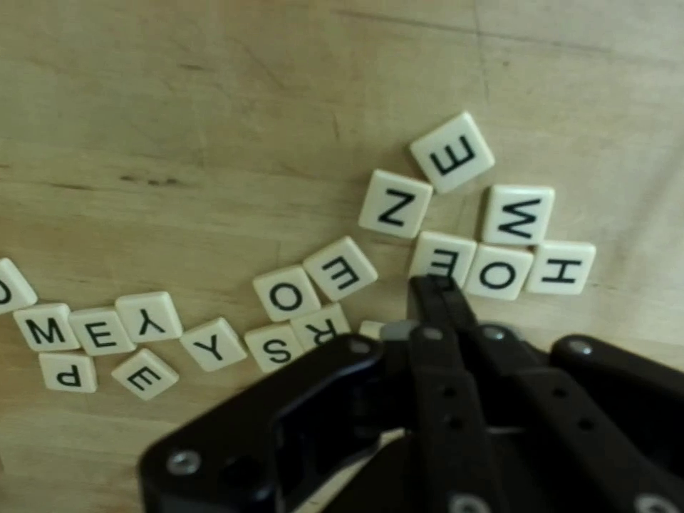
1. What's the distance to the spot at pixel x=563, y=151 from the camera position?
15.4 centimeters
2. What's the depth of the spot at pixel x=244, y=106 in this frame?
14.8 centimeters
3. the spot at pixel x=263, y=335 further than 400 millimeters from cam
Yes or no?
no
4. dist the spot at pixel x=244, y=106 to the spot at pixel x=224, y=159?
1.8 centimeters
